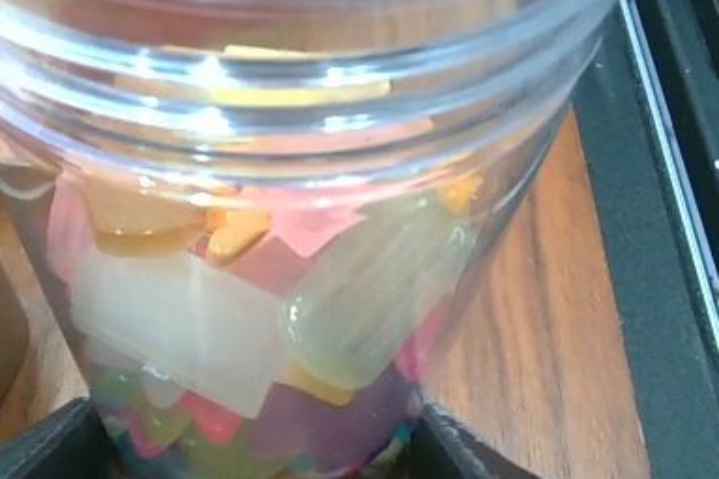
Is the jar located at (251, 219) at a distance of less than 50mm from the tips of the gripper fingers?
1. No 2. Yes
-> 1.
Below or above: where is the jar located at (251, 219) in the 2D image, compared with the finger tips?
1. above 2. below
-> 1.
